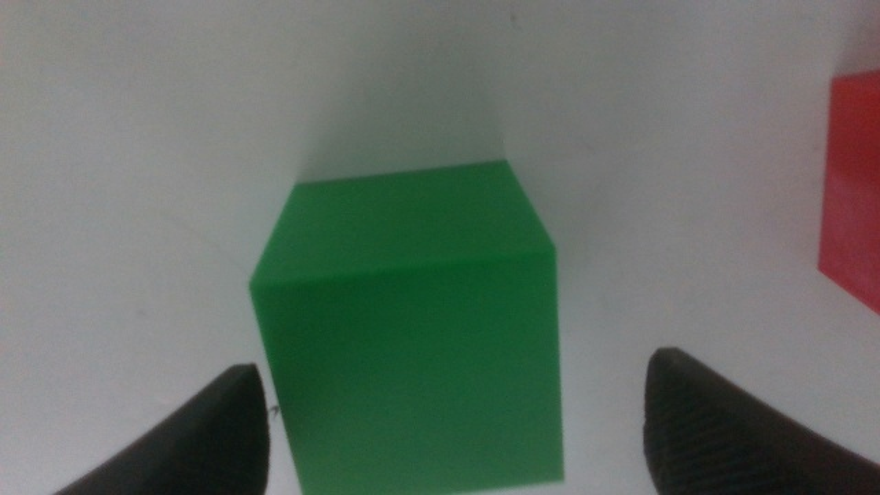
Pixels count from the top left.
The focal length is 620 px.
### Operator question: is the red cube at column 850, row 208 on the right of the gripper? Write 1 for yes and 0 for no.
1

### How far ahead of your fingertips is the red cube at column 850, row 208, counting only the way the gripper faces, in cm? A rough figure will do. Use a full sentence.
Along where the gripper points, the separation between its tips and the red cube at column 850, row 208 is 4 centimetres.

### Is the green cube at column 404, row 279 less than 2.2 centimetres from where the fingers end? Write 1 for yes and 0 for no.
0

